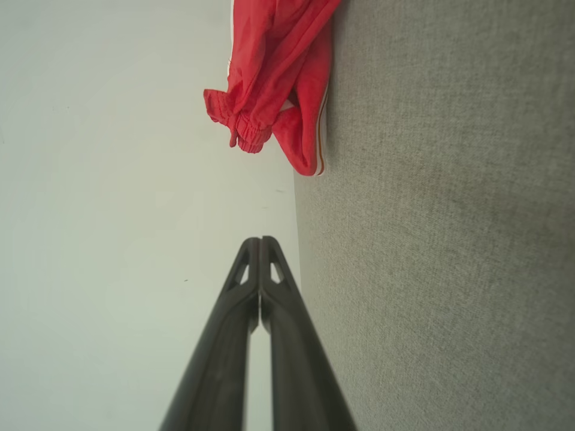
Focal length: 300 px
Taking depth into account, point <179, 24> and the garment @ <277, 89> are 34.4 centimetres apart.
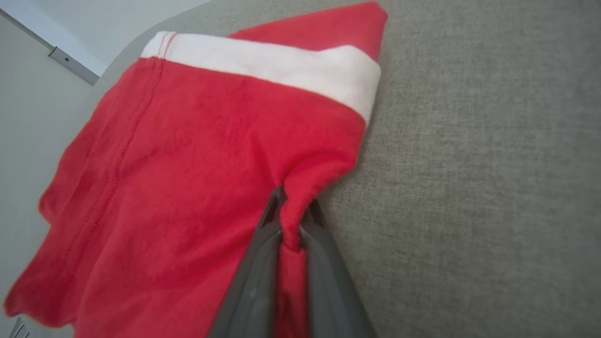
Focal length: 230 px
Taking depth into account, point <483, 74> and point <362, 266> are 9.0 centimetres apart.
